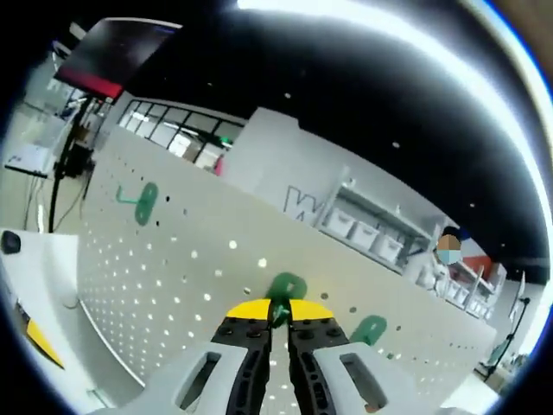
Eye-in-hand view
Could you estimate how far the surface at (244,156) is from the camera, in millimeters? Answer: About 2710 mm
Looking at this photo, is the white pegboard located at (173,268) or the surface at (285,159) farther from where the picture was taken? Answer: The surface at (285,159)
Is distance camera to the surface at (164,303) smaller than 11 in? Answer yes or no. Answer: Yes
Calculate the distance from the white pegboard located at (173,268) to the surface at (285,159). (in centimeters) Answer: About 269.3 cm
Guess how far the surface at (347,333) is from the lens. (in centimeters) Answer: About 11.4 cm
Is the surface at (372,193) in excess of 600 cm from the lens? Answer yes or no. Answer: No
